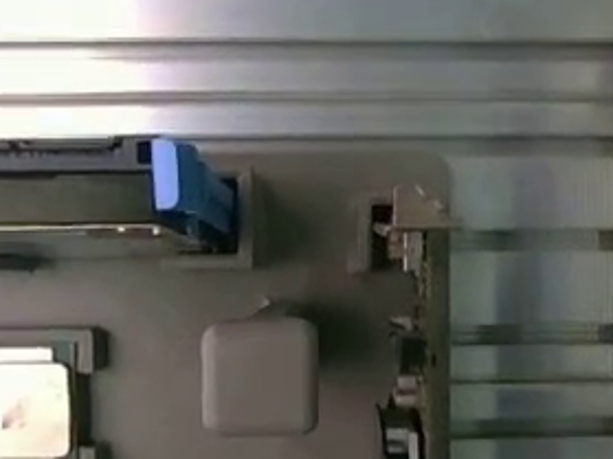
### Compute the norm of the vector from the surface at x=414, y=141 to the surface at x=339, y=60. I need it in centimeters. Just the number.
4.6

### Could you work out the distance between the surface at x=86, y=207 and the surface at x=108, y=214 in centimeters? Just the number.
0.5

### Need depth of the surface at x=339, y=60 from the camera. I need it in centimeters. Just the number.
36.8

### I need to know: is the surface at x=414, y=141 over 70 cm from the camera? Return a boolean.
false

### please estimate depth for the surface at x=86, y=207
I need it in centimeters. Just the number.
21.0

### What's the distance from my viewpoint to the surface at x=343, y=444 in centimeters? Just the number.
35.3

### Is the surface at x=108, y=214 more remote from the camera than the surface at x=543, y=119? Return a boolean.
false

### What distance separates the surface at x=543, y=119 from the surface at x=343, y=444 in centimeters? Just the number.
16.0

